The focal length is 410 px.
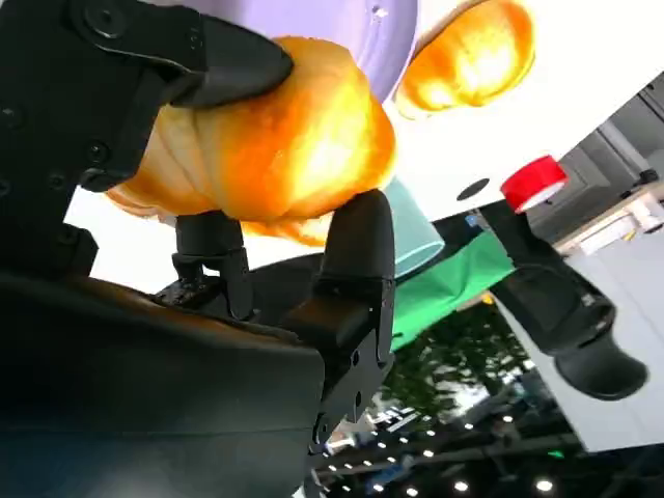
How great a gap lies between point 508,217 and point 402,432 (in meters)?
3.286

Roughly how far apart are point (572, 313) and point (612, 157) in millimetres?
1054

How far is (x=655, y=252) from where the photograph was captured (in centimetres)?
189.5

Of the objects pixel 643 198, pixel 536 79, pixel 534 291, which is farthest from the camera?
pixel 643 198

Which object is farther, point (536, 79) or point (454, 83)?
point (536, 79)

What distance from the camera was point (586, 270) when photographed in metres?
2.108

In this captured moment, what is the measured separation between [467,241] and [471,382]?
124.86 inches

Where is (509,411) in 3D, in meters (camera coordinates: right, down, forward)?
(1.721, 1.541, 3.917)

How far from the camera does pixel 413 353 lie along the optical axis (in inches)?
157.91

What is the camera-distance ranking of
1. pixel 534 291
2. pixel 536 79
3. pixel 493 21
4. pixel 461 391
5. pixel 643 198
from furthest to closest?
pixel 461 391 > pixel 643 198 > pixel 534 291 > pixel 536 79 > pixel 493 21

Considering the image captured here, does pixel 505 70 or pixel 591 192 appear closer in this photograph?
pixel 505 70

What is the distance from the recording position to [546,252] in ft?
4.540

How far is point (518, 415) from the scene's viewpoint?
3.887m

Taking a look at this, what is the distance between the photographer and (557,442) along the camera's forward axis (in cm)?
375.2

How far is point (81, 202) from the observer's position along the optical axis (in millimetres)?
261

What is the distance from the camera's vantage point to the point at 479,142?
0.475 meters

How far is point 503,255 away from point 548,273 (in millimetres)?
367

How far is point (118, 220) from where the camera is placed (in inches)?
11.55

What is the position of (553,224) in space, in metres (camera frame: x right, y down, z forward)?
(1.112, -0.143, 2.034)

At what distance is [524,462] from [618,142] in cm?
322.2

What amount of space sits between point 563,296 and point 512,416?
3.131m

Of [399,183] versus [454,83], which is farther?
[399,183]

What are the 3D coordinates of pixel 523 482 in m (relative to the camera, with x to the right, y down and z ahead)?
(1.816, 2.193, 3.827)
